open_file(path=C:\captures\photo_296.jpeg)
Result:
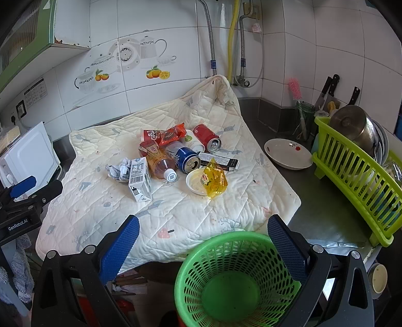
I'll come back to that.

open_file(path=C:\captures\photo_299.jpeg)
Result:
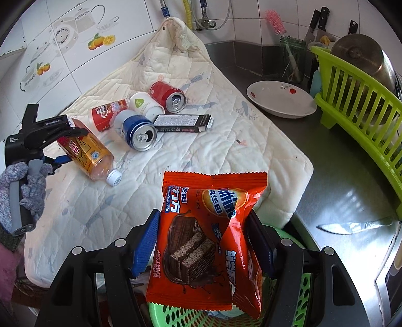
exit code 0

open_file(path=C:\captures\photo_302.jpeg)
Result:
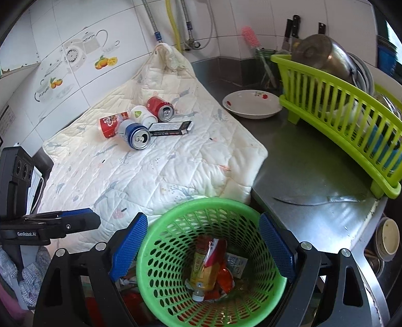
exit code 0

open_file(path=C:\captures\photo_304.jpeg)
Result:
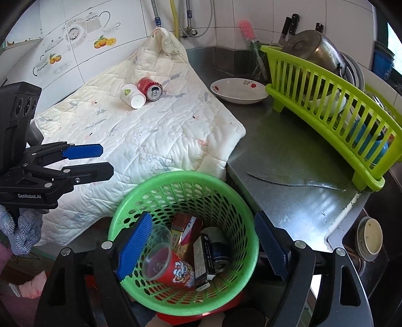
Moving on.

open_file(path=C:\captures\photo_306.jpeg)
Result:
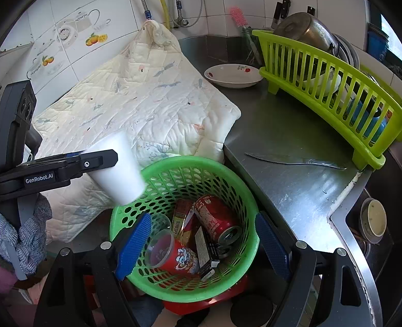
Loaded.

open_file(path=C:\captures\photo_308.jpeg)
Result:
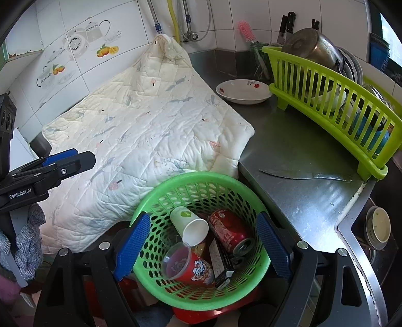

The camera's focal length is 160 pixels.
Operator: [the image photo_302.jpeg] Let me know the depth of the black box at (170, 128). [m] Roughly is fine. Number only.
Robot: 0.41
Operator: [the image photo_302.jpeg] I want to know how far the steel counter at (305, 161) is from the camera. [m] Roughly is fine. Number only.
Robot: 0.29
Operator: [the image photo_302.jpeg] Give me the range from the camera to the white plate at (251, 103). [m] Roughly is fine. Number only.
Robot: 0.47
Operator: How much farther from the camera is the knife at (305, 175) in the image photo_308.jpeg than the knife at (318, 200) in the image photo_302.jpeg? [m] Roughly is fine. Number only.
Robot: 0.03
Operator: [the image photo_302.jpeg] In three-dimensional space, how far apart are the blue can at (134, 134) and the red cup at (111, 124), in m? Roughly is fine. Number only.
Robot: 0.19
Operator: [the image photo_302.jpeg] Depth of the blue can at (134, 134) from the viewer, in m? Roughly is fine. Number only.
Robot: 0.37
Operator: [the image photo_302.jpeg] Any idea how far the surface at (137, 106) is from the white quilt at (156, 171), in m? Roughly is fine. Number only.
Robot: 0.26
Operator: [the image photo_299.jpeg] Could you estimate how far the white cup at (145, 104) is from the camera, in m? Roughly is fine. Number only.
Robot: 0.33
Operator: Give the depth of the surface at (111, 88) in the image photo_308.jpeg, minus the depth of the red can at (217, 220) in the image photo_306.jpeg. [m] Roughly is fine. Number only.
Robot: 0.27
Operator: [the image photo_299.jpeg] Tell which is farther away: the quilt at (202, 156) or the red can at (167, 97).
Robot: red can
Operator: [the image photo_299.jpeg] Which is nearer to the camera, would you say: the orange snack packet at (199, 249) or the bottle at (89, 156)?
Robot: orange snack packet
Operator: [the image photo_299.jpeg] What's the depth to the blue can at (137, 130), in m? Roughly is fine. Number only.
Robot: 0.27
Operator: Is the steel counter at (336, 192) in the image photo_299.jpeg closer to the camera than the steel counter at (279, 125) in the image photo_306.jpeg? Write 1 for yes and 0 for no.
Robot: 1
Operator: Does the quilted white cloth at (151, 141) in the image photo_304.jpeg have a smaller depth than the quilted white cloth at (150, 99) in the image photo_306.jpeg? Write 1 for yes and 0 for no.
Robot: 1
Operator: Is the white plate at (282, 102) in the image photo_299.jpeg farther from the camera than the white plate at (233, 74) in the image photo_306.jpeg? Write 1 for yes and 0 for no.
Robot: 0
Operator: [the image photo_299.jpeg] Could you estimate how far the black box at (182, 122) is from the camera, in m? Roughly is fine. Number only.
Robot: 0.32
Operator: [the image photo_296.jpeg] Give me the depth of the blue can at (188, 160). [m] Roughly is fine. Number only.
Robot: 0.42
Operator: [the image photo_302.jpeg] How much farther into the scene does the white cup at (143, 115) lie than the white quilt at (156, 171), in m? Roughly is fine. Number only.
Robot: 0.10
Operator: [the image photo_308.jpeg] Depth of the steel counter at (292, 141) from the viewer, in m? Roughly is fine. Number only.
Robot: 0.32
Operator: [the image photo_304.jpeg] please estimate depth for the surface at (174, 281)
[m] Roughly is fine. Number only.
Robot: 0.24
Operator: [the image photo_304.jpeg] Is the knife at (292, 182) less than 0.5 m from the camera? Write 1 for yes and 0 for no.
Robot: 1
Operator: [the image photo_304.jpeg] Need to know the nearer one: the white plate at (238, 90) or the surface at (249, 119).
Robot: surface at (249, 119)
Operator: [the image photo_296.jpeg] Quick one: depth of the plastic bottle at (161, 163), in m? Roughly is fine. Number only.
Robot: 0.41
